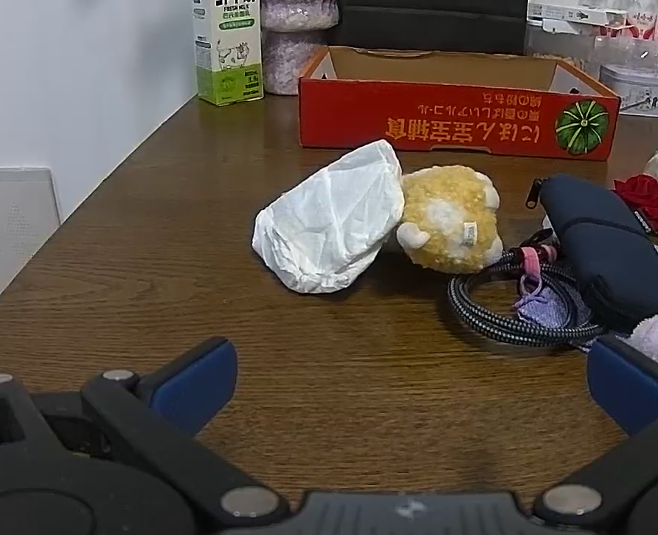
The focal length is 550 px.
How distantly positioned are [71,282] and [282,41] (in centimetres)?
50.1

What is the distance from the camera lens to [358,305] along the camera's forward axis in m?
0.315

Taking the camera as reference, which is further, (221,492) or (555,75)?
(555,75)

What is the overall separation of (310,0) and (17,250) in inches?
31.62

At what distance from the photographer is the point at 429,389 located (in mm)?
253

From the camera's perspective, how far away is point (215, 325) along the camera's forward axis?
0.300 metres

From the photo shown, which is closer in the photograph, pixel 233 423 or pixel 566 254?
pixel 233 423

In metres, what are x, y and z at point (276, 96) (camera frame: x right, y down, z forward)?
(-0.076, -0.236, 0.739)

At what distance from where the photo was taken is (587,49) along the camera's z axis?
0.683 meters

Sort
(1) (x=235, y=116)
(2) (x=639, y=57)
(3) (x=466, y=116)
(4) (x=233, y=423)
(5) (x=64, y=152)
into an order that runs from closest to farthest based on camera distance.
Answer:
(4) (x=233, y=423)
(3) (x=466, y=116)
(1) (x=235, y=116)
(2) (x=639, y=57)
(5) (x=64, y=152)

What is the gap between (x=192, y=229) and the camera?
39.9 cm

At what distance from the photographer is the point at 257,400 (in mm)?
250

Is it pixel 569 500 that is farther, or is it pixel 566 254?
pixel 566 254

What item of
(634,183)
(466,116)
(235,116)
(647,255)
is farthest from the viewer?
(235,116)

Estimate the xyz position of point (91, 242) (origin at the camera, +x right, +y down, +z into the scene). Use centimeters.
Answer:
(-17.8, -1.5, 38.4)

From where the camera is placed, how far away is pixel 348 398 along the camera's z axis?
25.1 cm

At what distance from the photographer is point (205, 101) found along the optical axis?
2.381 ft

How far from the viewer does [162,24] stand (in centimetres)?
80.8

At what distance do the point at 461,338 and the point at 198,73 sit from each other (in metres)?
0.590

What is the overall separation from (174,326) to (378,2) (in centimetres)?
55.8

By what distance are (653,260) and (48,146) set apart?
997mm

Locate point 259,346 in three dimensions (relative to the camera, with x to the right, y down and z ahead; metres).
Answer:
(-0.037, 0.041, 0.285)

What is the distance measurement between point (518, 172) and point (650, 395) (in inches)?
16.55
